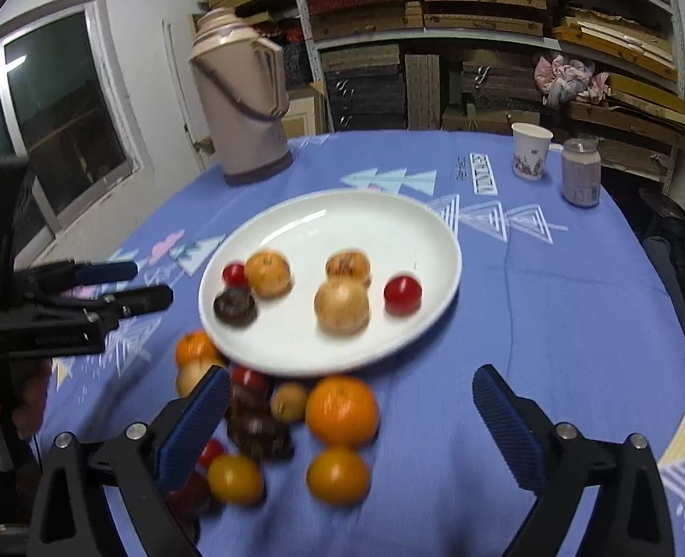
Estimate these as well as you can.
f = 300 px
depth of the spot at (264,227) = 36cm
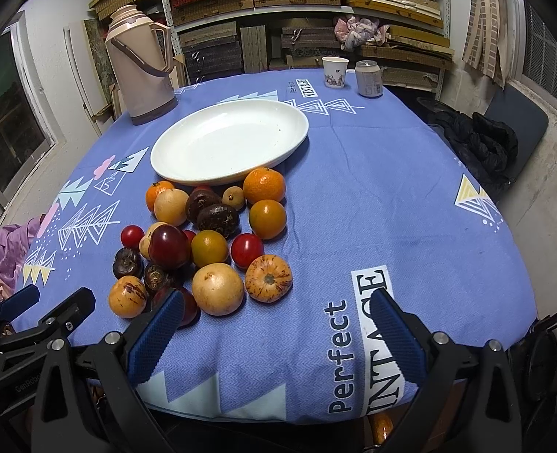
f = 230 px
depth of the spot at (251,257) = 20cm
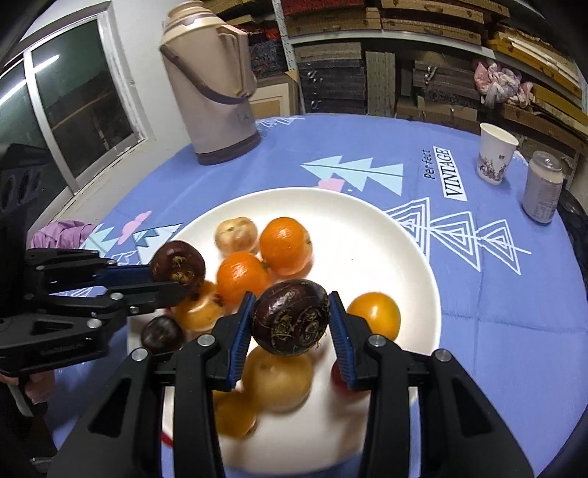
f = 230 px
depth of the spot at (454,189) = 25cm
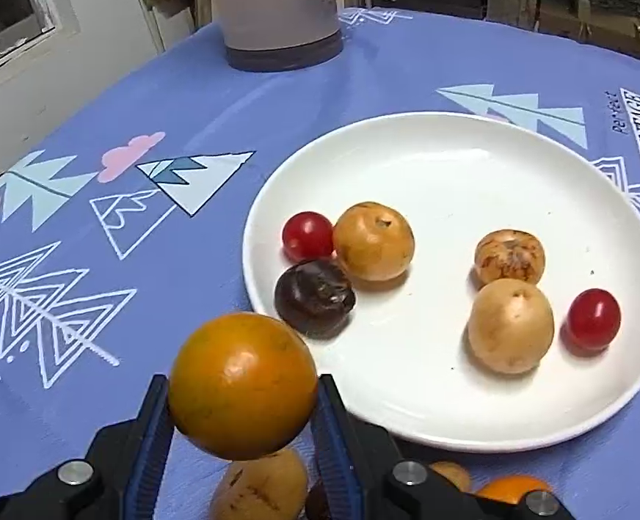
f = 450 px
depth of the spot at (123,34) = 132cm
